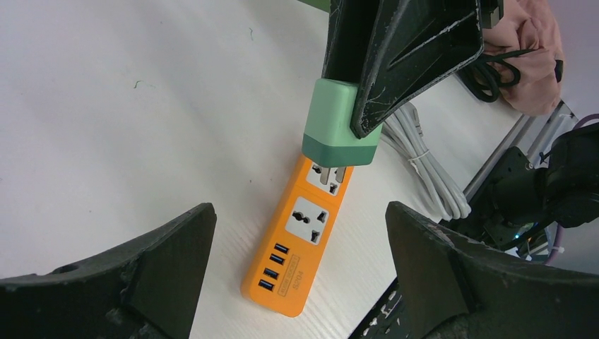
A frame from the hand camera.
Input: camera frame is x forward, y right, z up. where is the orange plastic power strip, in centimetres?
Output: [24.9, -1.7, -7.9]
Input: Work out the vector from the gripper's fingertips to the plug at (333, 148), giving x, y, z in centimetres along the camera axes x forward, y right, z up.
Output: [1.3, 1.8, 3.0]
